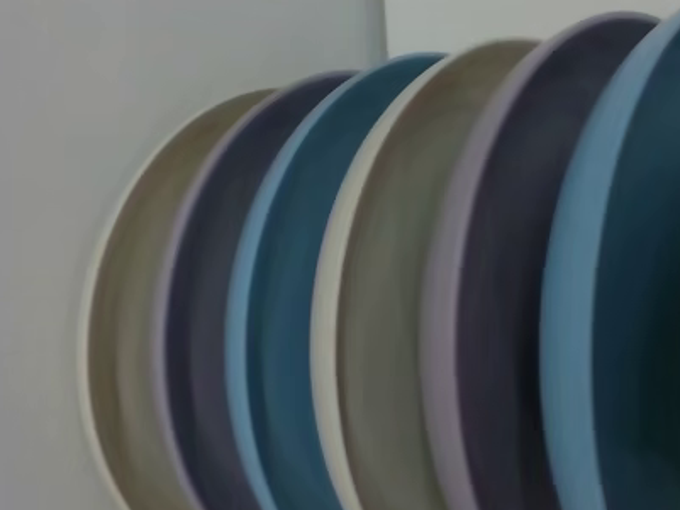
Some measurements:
Question: Point (70, 102) and point (477, 182): which is further from the camera?
Answer: Point (70, 102)

Question: How far do you reckon point (14, 451) is from point (139, 134)?
Answer: About 12.6cm

Question: Find how much deeper point (14, 451) is than point (409, 471) in this image.
Answer: About 6.8cm

Question: Camera-to-point (139, 134) range?
Answer: About 40.6cm

